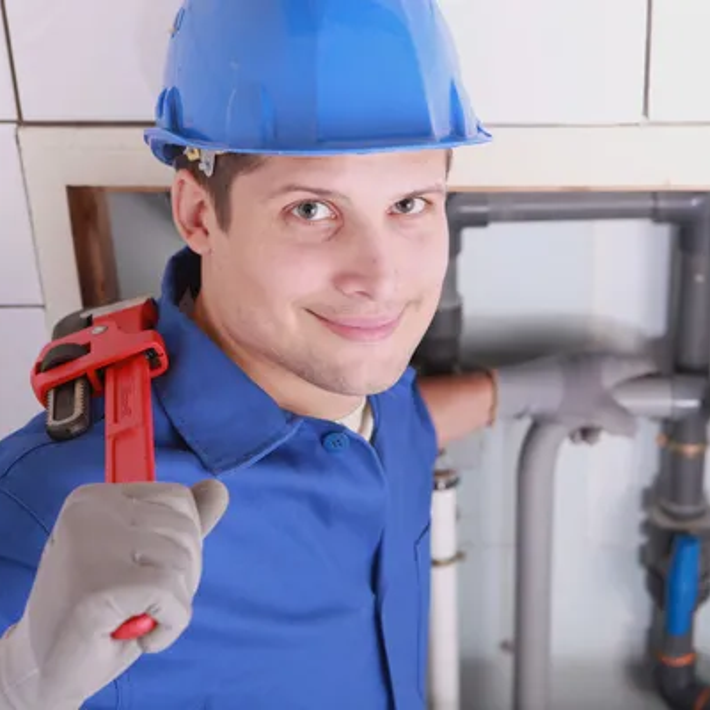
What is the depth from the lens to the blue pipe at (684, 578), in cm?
140.4
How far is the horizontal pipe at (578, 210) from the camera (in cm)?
124.4
